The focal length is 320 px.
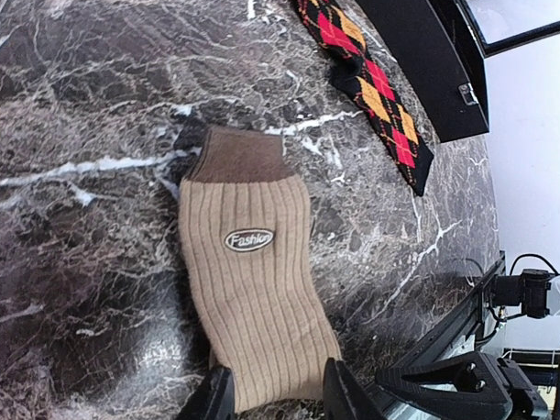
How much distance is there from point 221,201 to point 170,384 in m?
0.098

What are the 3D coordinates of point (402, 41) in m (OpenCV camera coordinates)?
(0.148, -0.200, 0.320)

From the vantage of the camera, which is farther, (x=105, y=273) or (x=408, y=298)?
(x=408, y=298)

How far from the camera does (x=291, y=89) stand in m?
0.216

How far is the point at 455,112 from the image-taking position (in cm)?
35.5

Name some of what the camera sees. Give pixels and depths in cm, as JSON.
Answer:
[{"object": "sock", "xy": [257, 292], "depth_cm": 15.6}]

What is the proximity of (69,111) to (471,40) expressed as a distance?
24.07 inches

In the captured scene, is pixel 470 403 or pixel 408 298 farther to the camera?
pixel 408 298

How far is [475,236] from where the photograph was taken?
1.569ft

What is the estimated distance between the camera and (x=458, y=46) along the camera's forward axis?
1.317 feet

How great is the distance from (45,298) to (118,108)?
9.6cm

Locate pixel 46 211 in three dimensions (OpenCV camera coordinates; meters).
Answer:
(-0.101, 0.001, 0.110)

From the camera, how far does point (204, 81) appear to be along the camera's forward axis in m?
0.170

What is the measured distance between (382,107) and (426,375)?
0.778 ft

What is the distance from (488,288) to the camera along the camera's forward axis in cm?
49.3

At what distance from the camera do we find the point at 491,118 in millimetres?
684

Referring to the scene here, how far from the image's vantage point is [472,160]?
20.43 inches

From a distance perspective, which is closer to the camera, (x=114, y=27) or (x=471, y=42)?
(x=114, y=27)
